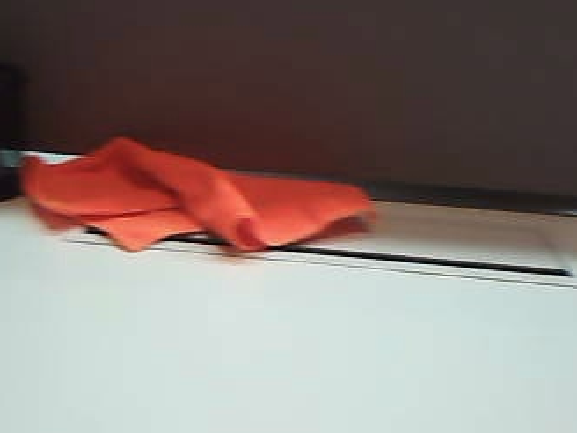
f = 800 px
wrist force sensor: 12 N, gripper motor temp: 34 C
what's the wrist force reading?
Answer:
12 N
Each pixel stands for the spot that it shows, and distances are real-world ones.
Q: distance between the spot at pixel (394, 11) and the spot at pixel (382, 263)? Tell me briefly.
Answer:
Approximately 0.206 m.
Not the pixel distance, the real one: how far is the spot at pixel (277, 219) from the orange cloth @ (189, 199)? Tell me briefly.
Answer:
Around 0.074 m, point to point.
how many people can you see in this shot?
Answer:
There are no people in view.
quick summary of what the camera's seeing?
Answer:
A crumpled orange cloth is lying on a pale surface with a thin black line along it, against a dark brown background, and the shot is a bit blurry.
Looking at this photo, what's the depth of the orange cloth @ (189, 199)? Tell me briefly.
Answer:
0.646 m, roughly.
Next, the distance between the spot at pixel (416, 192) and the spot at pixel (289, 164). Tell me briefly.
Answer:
About 0.125 m.
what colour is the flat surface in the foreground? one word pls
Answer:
White
